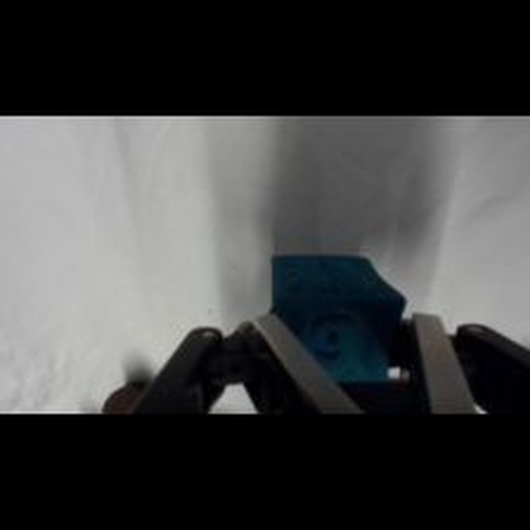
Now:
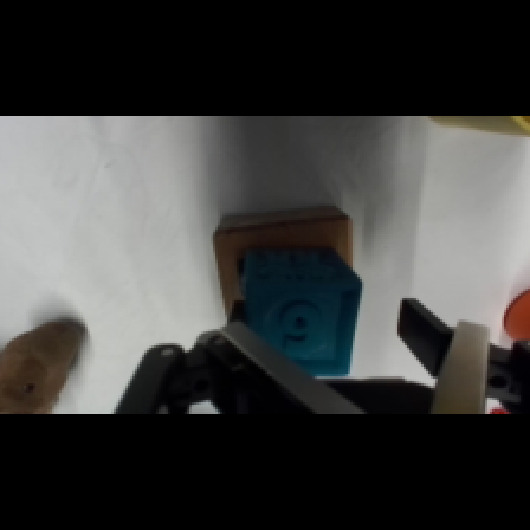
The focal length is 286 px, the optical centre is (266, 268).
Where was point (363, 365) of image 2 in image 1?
out of view
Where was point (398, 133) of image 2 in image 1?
out of view
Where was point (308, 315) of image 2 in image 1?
moved
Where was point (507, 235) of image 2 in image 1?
out of view
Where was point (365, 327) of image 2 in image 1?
out of view
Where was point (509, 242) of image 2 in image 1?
out of view
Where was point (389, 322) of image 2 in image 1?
out of view
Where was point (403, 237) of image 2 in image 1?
out of view
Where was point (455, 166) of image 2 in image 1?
out of view
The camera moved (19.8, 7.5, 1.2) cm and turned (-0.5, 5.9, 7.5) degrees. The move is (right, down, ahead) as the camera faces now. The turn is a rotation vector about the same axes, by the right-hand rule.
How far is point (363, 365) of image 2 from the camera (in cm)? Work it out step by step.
Match in image 1: out of view, so can't triangulate
Depth: about 25.6 cm
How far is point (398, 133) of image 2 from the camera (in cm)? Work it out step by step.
Match in image 1: out of view, so can't triangulate
Depth: about 19.1 cm
